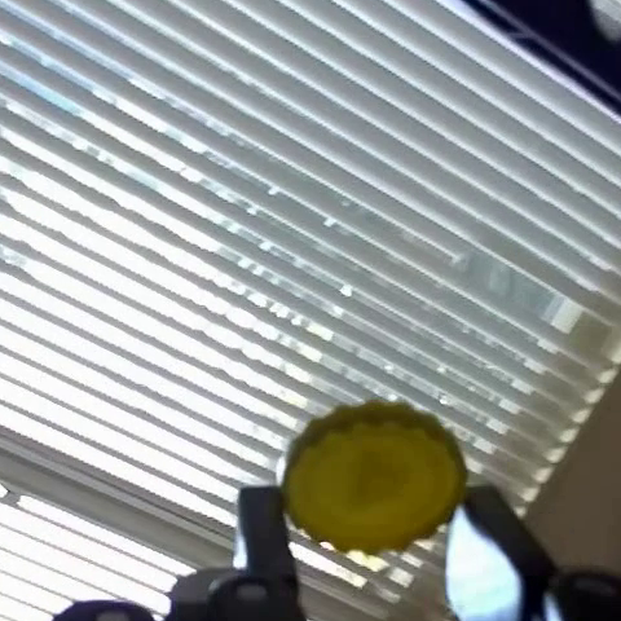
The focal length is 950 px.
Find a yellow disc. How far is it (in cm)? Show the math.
Location: (371, 463)
Edge pixels: (282, 477), (466, 477)
Size in the image = 466 - 282 = 184 px
True size ≈ 3.1 cm
Distance from the camera = focal length · true size / size in the image = 950 · 3.1 / 184 = 16.0 cm
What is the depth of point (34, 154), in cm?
77.4
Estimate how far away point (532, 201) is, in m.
0.849
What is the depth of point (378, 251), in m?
0.848
